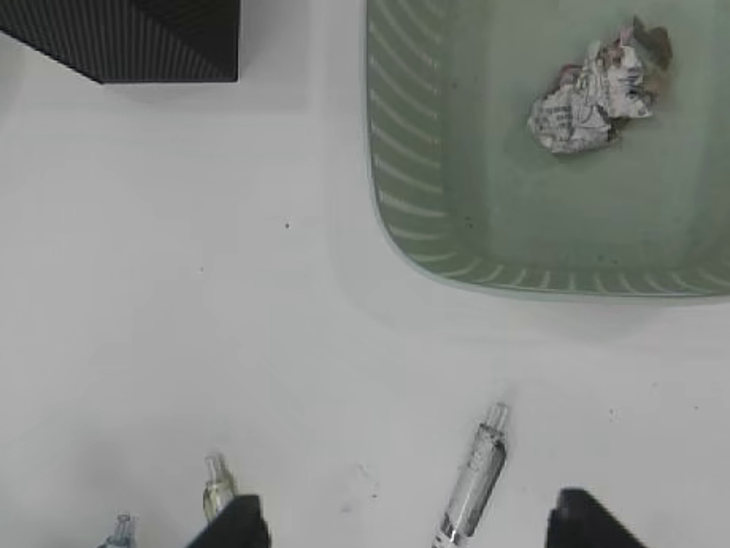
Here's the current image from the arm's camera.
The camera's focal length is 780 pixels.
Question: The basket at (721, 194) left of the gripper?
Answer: no

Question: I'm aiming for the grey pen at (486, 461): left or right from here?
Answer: right

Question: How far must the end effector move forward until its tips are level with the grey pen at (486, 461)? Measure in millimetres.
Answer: roughly 184 millimetres

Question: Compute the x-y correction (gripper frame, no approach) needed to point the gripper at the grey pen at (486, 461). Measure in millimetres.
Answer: 39 millimetres right; 109 millimetres down

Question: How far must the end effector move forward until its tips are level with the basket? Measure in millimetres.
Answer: roughly 208 millimetres

